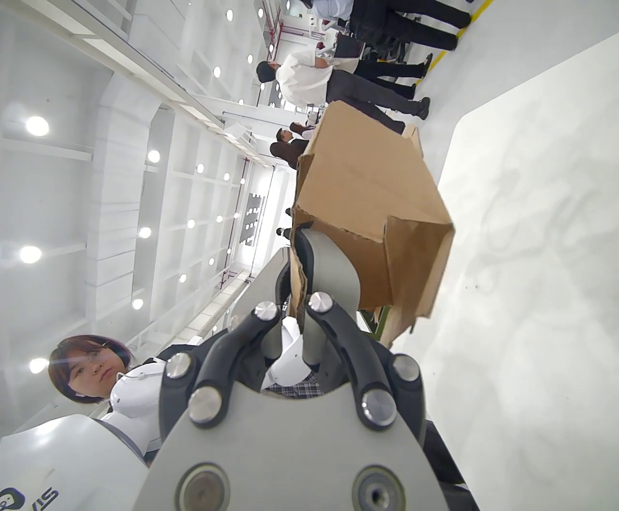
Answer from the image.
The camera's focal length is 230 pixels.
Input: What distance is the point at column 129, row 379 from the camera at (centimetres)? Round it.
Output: Its depth is about 40 centimetres.
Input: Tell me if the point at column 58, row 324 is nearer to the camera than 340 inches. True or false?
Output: true
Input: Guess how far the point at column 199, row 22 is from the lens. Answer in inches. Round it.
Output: 181 inches from the camera.
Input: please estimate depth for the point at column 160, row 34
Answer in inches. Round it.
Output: Its depth is about 155 inches.
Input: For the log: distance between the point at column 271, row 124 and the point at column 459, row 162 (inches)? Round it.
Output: My estimate is 210 inches.
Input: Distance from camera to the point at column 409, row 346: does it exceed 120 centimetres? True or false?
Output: false
